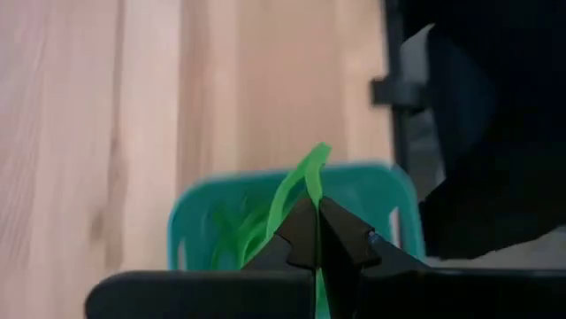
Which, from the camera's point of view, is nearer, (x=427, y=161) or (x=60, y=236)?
(x=60, y=236)

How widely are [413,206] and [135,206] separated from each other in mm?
195

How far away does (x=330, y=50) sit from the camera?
25.9cm

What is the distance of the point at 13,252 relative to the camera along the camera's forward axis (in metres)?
0.19

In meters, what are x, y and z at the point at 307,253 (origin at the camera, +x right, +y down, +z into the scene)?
(0.005, 0.020, 0.064)

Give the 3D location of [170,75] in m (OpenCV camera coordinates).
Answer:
(-0.091, -0.069, 0.226)

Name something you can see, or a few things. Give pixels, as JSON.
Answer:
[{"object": "green rubber band", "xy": [303, 182]}]

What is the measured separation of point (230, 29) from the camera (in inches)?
9.50

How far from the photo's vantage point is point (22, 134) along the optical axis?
19.9 cm

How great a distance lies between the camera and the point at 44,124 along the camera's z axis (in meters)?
0.20

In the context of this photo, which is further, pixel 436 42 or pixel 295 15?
pixel 436 42

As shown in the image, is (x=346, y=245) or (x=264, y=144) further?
(x=264, y=144)

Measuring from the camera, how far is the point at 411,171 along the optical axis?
25.9 cm

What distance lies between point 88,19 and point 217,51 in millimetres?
99

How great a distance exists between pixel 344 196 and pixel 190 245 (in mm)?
125

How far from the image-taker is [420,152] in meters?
0.26

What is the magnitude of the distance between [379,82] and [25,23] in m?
0.28

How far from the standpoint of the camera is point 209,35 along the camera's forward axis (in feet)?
0.78
